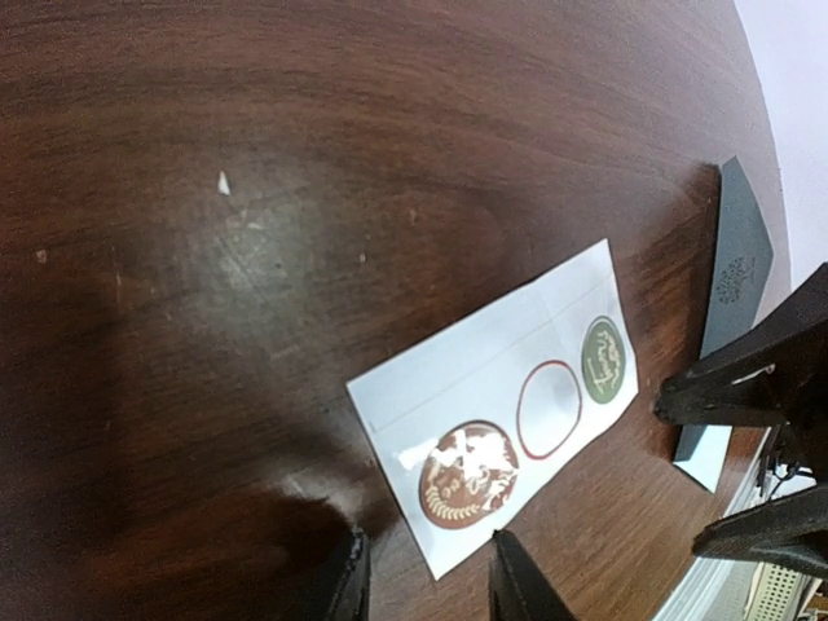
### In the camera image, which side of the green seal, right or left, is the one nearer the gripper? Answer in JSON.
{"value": "left"}

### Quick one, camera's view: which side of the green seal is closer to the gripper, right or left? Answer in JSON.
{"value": "left"}

